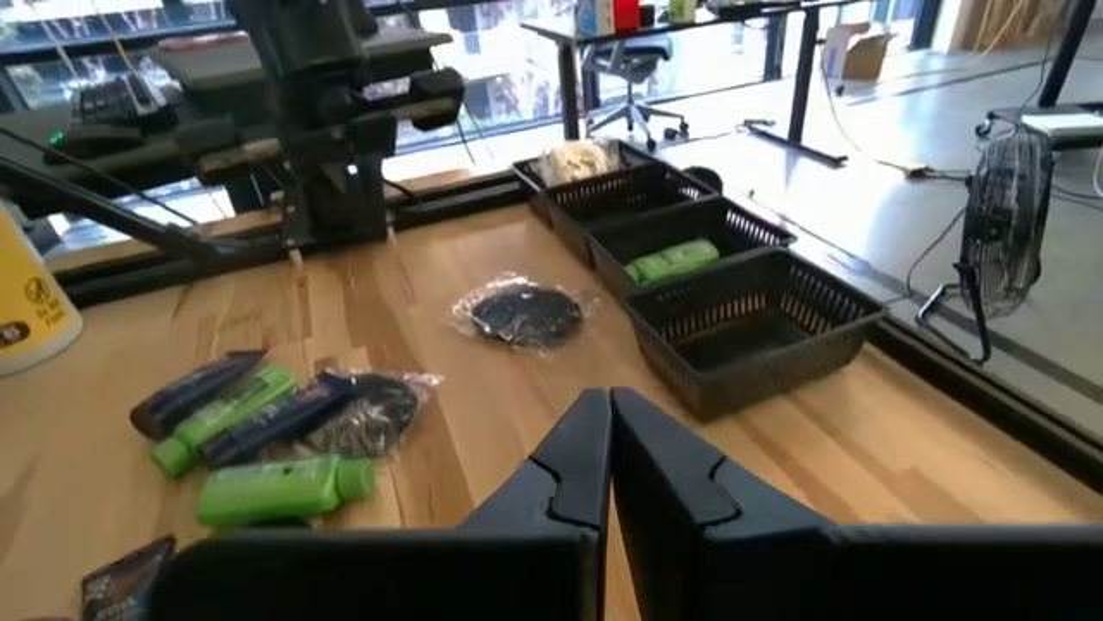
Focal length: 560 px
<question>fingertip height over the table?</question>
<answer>approximately 8.2in</answer>
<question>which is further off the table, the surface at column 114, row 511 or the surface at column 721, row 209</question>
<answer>the surface at column 721, row 209</answer>
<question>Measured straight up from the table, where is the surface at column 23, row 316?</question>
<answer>approximately 1.7in</answer>
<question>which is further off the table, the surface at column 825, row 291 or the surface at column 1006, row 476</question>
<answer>the surface at column 825, row 291</answer>
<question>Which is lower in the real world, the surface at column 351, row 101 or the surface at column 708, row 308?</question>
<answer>the surface at column 708, row 308</answer>
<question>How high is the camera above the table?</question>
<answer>approximately 11.3in</answer>
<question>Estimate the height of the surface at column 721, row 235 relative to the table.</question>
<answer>approximately 0.8in</answer>
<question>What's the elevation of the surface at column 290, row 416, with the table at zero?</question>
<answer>approximately 0.8in</answer>
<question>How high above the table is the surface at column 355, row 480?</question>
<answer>approximately 0.7in</answer>
